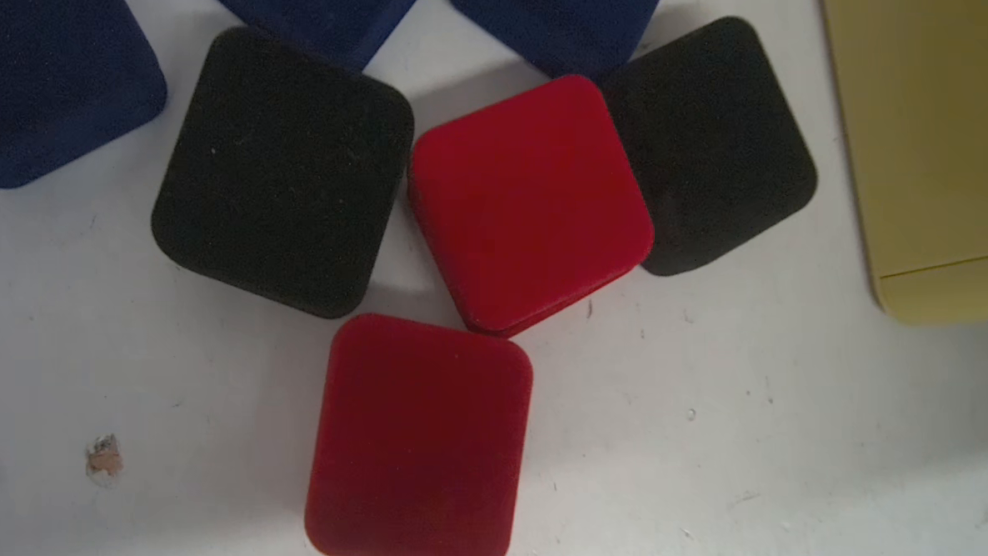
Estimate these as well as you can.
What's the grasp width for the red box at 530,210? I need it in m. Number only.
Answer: 0.063
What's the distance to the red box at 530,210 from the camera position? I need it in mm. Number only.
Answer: 159
